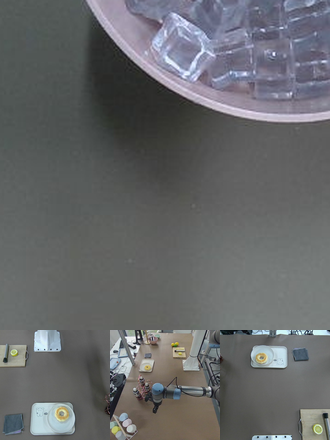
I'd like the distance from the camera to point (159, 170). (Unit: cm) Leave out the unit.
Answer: 37.7
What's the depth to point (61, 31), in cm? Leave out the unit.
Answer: 38.6
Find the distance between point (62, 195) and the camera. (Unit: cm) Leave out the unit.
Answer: 38.5
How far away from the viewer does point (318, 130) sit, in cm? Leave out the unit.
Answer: 36.5
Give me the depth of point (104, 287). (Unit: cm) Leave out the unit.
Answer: 38.1
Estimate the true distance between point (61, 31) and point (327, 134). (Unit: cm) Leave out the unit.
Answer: 16.7
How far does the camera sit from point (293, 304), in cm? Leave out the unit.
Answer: 36.6
